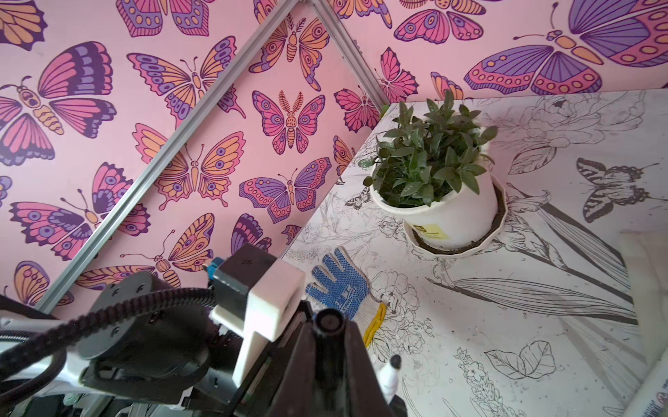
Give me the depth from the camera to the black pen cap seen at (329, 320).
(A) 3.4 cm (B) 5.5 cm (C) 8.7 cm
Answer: (C) 8.7 cm
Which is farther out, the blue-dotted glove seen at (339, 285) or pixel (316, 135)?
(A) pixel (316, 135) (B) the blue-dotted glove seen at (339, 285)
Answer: (A) pixel (316, 135)
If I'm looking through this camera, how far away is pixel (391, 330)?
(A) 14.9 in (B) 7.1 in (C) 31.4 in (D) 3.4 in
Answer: (A) 14.9 in
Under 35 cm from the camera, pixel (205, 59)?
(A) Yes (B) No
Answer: (B) No
